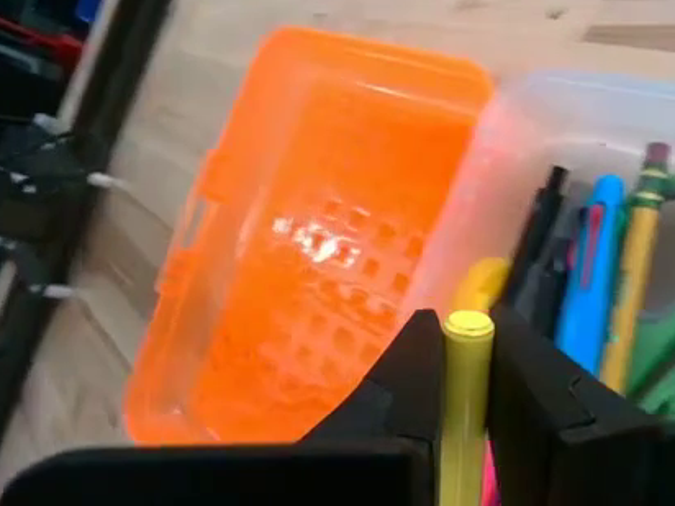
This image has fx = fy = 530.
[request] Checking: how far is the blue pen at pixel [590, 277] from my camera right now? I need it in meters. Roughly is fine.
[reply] 0.15 meters.
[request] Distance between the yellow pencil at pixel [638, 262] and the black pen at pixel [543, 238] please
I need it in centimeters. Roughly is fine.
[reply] 4 centimeters.
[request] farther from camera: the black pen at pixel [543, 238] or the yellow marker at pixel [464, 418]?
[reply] The black pen.
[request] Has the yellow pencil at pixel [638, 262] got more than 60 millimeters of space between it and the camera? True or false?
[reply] True.
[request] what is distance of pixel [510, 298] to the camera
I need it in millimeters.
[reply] 179 millimeters.
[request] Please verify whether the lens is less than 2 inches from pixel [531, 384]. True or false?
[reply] False.
